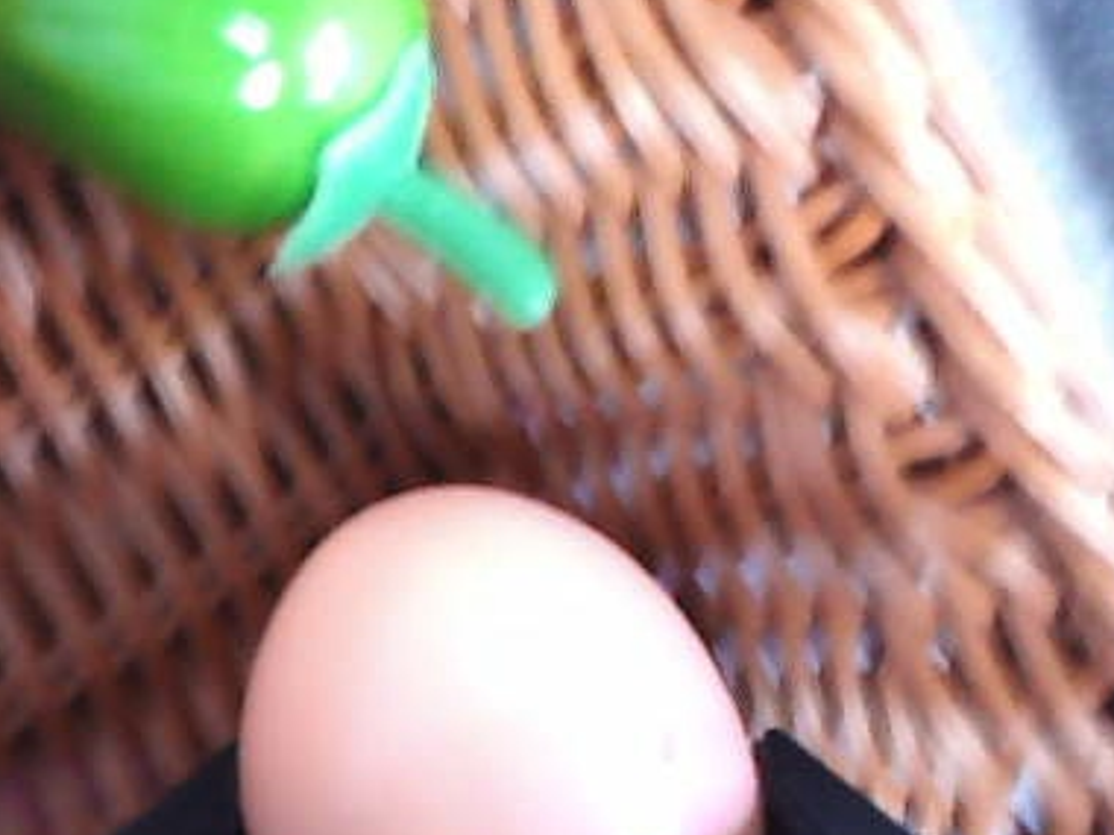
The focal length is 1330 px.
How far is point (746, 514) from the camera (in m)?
0.124
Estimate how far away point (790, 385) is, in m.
0.116
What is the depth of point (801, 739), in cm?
13.2
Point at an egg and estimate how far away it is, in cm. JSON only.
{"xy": [502, 795], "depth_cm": 9.4}
